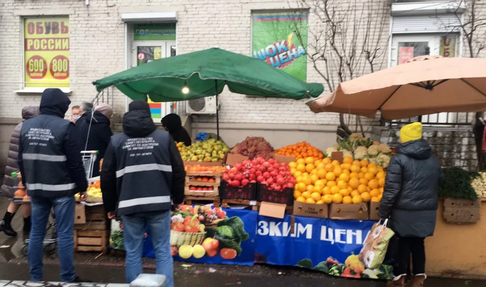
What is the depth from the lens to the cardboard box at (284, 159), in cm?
539.5
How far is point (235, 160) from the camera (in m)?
5.402
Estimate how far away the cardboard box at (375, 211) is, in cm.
433.2
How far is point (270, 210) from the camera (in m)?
4.500
